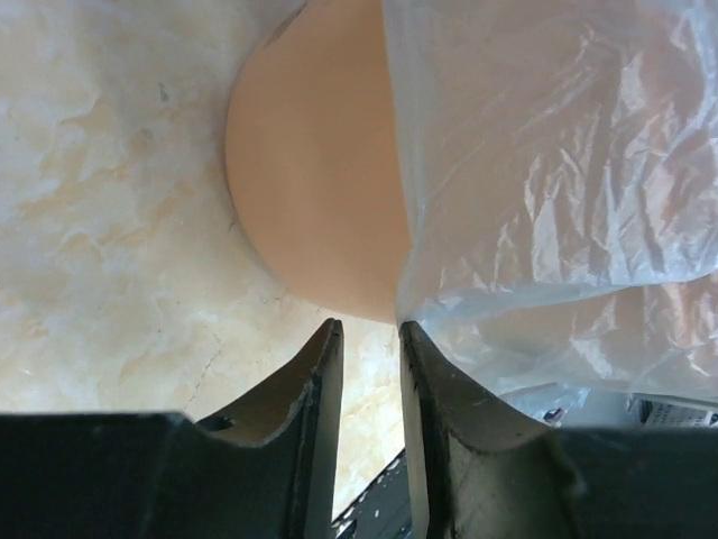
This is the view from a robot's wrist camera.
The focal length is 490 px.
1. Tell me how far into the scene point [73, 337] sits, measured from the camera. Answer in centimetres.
Approx. 23.9 centimetres
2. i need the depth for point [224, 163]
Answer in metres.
Approx. 0.296 metres
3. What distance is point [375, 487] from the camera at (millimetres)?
Approx. 388 millimetres
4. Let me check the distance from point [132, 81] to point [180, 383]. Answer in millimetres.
Approx. 166 millimetres
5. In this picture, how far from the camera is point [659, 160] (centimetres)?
Approx. 14.1 centimetres
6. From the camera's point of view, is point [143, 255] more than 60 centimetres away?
No
